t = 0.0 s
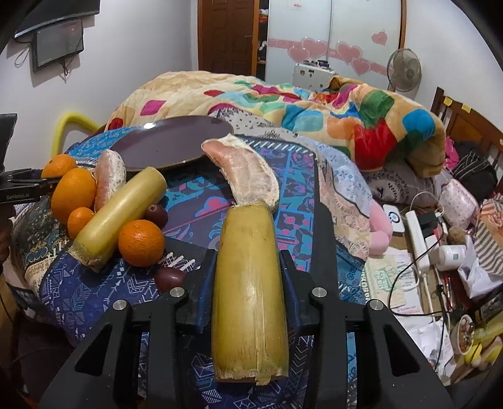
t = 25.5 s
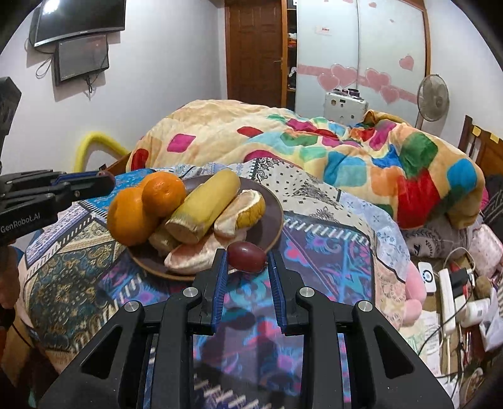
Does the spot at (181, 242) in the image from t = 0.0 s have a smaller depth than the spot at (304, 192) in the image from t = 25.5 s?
yes
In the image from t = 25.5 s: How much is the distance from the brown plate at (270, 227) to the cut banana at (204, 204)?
7.9 centimeters
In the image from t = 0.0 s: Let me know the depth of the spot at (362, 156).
43.7 centimeters
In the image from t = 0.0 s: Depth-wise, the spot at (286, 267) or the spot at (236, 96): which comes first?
the spot at (286, 267)
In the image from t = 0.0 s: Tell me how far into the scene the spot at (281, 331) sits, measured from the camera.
6.8 centimeters
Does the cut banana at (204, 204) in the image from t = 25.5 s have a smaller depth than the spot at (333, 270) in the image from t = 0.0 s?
no
